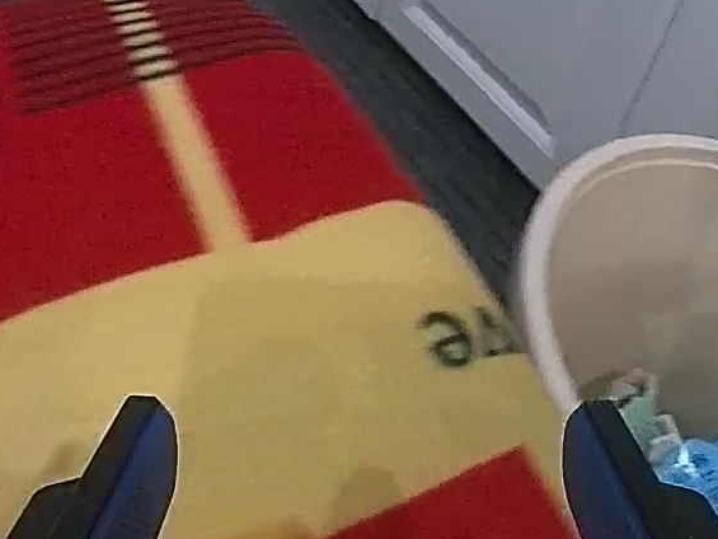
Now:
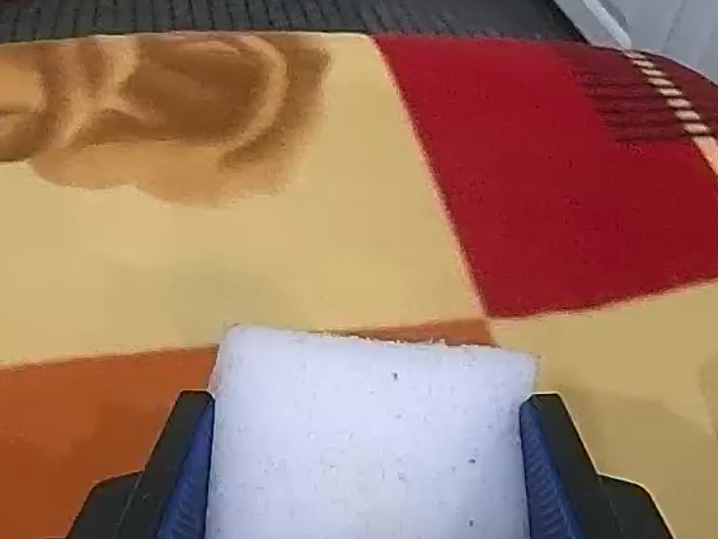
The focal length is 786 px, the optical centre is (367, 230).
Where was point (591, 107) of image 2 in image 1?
[6, 77]
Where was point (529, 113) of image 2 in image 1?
out of view
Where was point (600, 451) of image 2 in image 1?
out of view
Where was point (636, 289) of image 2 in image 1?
out of view
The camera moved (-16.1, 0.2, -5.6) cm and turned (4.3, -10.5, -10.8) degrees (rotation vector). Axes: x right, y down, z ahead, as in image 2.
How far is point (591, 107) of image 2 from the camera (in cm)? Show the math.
Match in image 1: (6, 77)
Lens distortion: too large to triangulate
Estimated depth ~ 32.1 cm
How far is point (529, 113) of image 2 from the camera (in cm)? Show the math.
Match in image 1: out of view, so can't triangulate
Estimated depth ~ 31.0 cm
